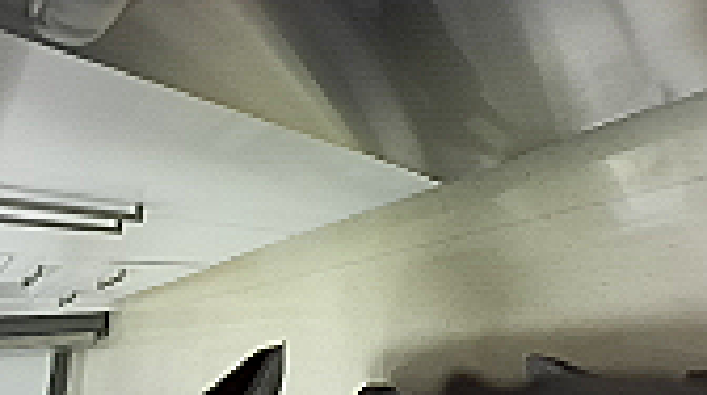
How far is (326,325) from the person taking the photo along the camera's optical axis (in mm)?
1072

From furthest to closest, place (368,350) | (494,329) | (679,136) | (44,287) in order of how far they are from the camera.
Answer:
(44,287), (368,350), (494,329), (679,136)

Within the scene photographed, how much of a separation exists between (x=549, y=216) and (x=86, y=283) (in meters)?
1.645

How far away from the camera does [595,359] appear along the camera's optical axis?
2.147ft

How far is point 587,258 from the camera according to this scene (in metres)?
0.686

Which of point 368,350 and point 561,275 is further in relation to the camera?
point 368,350

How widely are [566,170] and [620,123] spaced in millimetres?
117

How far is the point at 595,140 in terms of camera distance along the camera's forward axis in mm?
703

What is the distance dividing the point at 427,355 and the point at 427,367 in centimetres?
2.7

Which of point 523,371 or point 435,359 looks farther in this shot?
point 435,359

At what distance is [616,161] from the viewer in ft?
2.221

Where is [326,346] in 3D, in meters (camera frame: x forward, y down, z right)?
(1.058, 0.418, -0.074)

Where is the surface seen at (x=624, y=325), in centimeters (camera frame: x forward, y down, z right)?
(63.6, 21.7, 45.6)

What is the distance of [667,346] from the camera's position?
59.7cm

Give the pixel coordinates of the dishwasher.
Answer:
[591, 86]

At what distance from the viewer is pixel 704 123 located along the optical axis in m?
0.606

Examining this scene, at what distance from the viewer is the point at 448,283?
84.5cm

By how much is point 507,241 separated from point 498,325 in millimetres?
170
